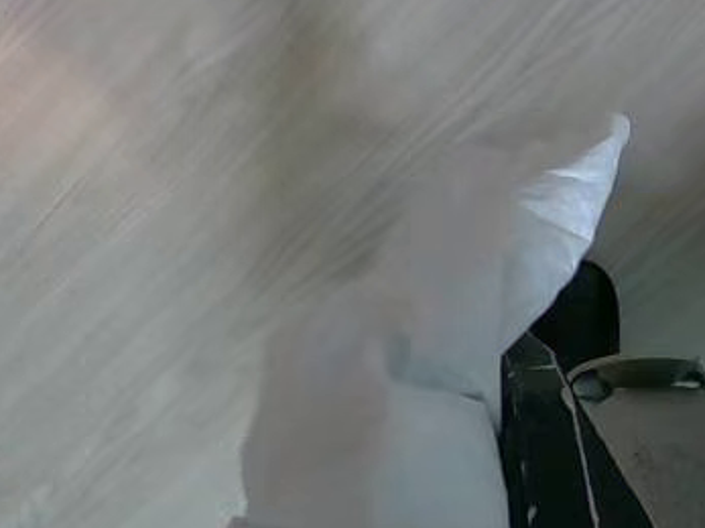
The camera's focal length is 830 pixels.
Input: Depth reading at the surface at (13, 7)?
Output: 26.1 in
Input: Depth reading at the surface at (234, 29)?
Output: 25.2 in
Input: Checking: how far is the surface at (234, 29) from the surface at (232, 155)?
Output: 3.8 in
